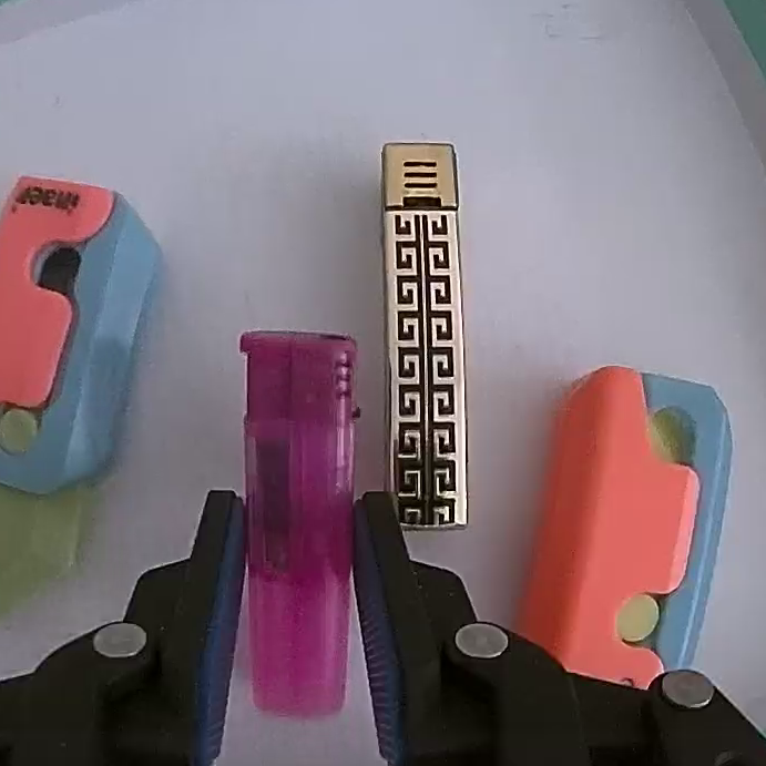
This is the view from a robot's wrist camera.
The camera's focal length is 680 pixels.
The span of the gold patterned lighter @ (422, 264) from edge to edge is 0.015 m.
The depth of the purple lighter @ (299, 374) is 0.120 m.
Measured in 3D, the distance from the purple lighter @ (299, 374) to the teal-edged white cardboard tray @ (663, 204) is 0.105 m.
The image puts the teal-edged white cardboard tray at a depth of 0.151 m.
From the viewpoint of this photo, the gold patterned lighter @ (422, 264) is 0.133 m away.
